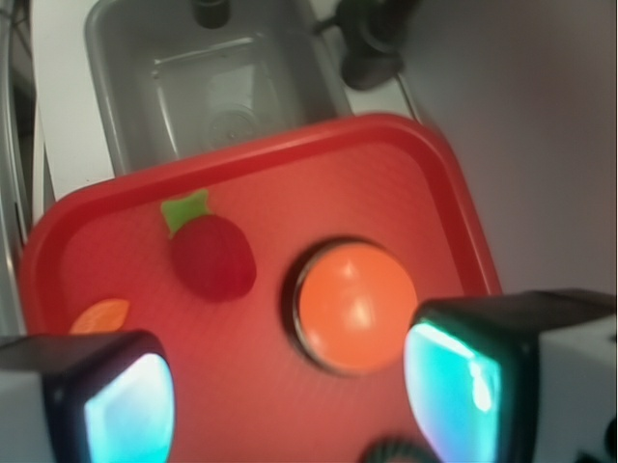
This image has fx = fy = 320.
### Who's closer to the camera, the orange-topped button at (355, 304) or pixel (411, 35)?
the orange-topped button at (355, 304)

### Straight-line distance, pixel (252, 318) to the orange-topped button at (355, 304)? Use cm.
~6.9cm

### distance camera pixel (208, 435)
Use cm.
~19.3cm

